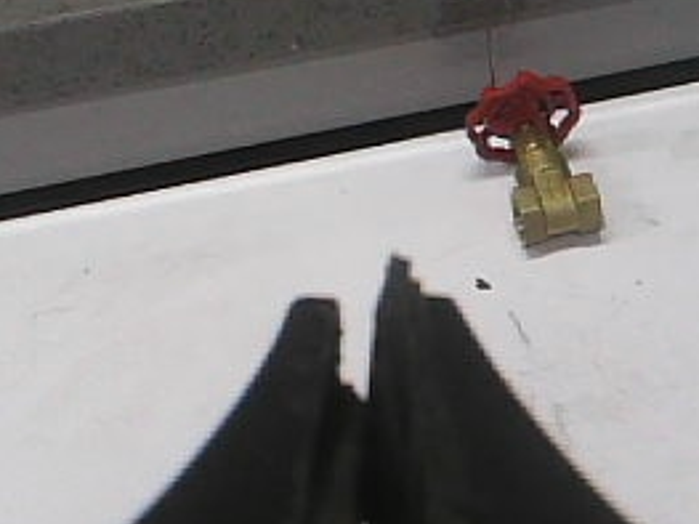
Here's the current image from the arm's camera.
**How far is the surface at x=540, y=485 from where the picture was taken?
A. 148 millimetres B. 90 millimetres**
B.

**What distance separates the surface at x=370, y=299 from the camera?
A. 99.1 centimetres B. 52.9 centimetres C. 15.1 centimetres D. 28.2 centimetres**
B.

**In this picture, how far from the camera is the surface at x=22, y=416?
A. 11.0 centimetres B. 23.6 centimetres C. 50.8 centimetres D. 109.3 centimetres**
C.

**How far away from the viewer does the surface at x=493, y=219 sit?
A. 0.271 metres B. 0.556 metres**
B.

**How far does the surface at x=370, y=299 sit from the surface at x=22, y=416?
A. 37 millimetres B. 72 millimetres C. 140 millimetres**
C.

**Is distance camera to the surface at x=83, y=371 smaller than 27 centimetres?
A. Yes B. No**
B.

